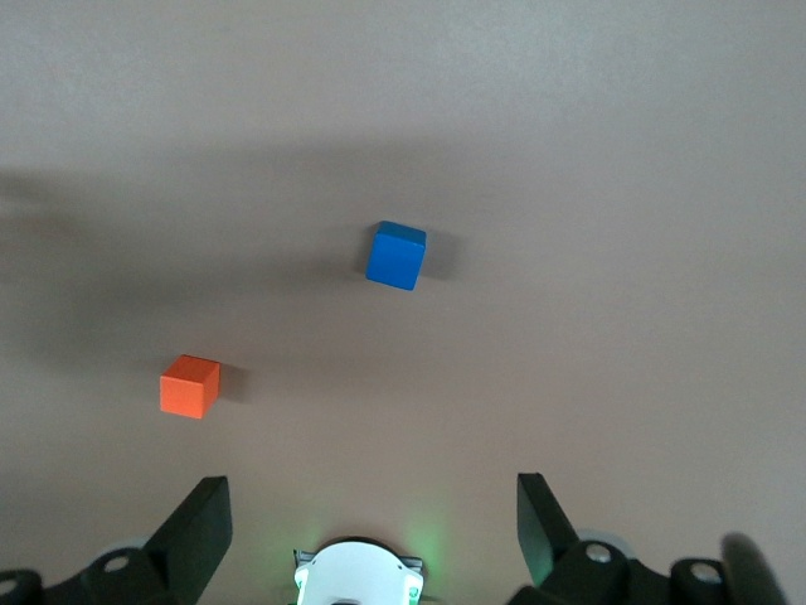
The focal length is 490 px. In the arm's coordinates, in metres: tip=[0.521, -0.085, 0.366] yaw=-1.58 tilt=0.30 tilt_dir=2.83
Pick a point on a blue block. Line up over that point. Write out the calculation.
Blue block: at (398, 246)
Where the gripper would land: (424, 223)
Gap right in the picture ≈ -0.023 m
Gap up in the picture ≈ -0.011 m
Picture right, in the arm's axes = (cos(yaw), sin(yaw)) = (cos(-1.58), sin(-1.58)) = (-0.009, -1.000)
Picture up, in the arm's axes = (-sin(yaw), cos(yaw)) = (1.000, -0.009)
Move = gap right × picture right + gap up × picture up = -0.023 × (-0.009, -1.000) + (-0.011) × (1.000, -0.009) = (-0.011, 0.023) m
Target = tip + move = (0.521, -0.085) + (-0.011, 0.023) = (0.510, -0.062) m
Length of the move = √((-0.011)² + 0.023²) = 0.025 m
Lined up before moving (within 0.02 m)? 0.025 ≥ 0.02, so no
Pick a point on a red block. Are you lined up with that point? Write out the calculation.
Red block: at (192, 381)
Where the gripper would land: (424, 223)
Gap right in the picture ≈ -0.258 m
Gap up in the picture ≈ -0.171 m
Picture right, in the arm's axes = (cos(yaw), sin(yaw)) = (cos(-1.58), sin(-1.58)) = (-0.009, -1.000)
Picture up, in the arm's axes = (-sin(yaw), cos(yaw)) = (1.000, -0.009)
Move = gap right × picture right + gap up × picture up = -0.258 × (-0.009, -1.000) + (-0.171) × (1.000, -0.009) = (-0.169, 0.260) m
Target = tip + move = (0.521, -0.085) + (-0.169, 0.260) = (0.352, 0.175) m
Length of the move = √((-0.169)² + 0.260²) = 0.310 m
Lined up (within 0.02 m)? 0.310 ≥ 0.02, so no
